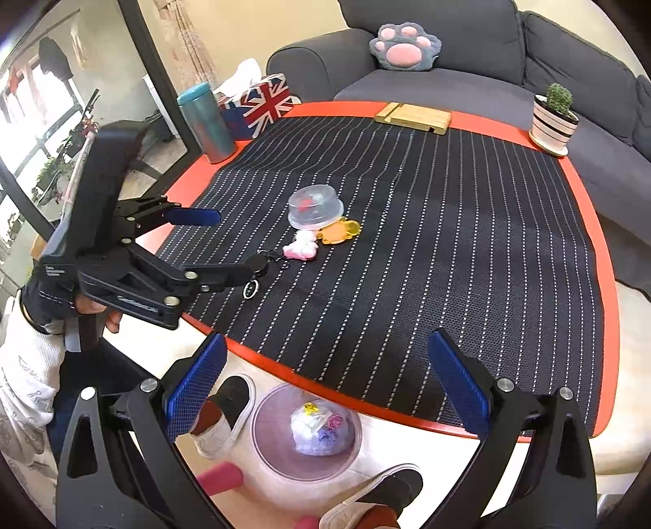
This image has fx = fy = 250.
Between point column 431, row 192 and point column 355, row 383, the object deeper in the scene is point column 431, row 192.
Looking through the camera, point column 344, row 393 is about 6.7 inches away.
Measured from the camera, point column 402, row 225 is 9.7 inches away.
